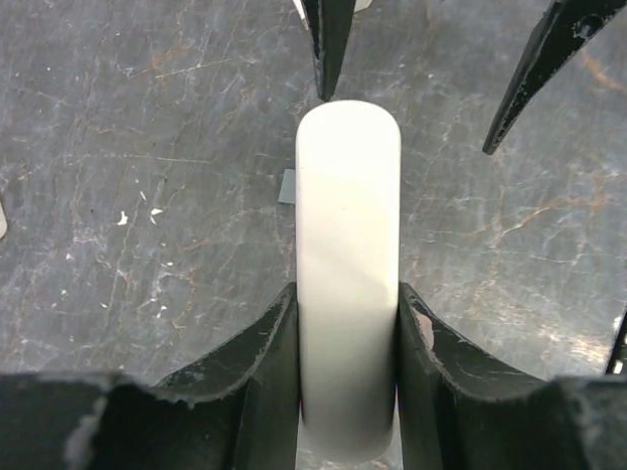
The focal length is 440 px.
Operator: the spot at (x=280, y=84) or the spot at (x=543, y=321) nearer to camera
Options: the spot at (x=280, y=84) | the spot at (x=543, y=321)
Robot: the spot at (x=543, y=321)
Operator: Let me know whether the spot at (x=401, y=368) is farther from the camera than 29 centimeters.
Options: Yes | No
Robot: No
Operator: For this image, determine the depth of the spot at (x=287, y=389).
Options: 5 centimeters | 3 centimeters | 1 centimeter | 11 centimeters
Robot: 11 centimeters
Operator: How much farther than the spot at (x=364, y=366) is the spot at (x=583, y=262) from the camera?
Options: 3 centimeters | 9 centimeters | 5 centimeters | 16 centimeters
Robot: 16 centimeters
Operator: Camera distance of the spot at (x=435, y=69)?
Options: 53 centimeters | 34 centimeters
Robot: 34 centimeters
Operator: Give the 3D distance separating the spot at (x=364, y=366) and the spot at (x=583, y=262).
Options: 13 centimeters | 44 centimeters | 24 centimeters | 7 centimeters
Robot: 24 centimeters
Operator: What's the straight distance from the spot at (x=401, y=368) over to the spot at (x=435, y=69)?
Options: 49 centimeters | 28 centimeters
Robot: 28 centimeters
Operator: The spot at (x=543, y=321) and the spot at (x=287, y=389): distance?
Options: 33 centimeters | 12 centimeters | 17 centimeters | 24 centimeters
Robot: 24 centimeters
